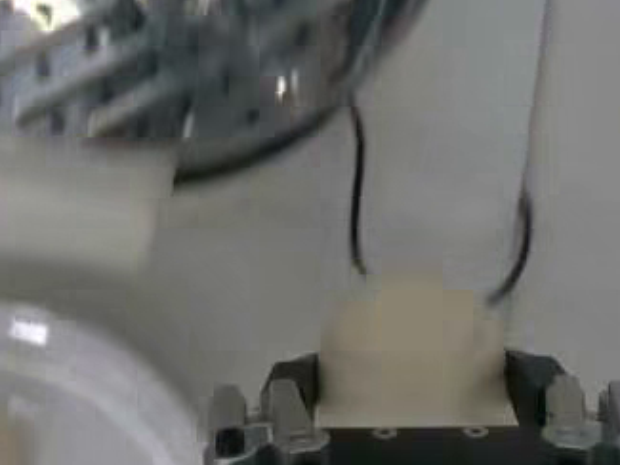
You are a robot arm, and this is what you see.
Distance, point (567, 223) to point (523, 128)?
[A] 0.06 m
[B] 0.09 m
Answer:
[B]
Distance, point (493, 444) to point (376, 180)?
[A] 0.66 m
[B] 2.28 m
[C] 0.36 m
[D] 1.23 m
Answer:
[C]
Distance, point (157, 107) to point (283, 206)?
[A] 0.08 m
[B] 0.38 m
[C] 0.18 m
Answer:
[C]
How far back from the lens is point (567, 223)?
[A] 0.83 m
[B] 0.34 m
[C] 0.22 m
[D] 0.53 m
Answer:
[D]
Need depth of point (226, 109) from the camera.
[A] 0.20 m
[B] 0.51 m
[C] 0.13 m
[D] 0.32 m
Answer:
[D]
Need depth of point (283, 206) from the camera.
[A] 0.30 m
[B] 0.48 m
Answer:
[B]
